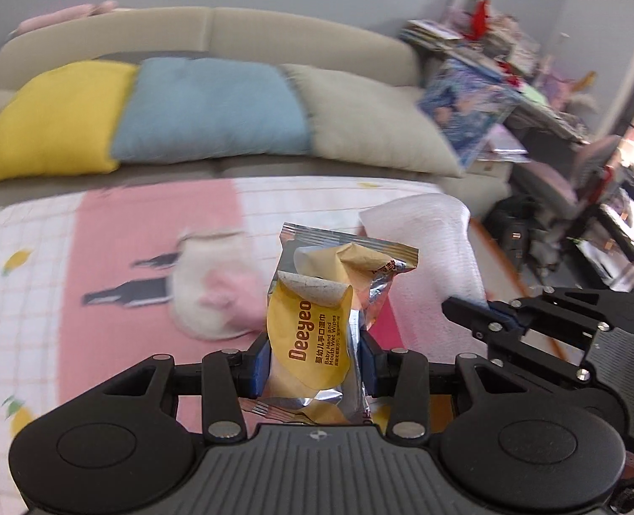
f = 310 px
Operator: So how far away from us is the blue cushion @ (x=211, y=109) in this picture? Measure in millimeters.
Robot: About 542 mm.
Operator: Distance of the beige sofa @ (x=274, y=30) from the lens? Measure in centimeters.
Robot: Maybe 97.6 cm.
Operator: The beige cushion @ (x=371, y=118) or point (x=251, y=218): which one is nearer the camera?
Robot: point (x=251, y=218)
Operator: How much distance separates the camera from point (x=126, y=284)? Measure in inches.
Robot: I'd estimate 14.2 in.
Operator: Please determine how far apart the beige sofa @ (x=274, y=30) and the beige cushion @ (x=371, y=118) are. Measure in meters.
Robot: Straight line: 0.703 m.
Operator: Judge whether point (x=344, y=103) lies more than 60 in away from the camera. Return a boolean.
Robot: false
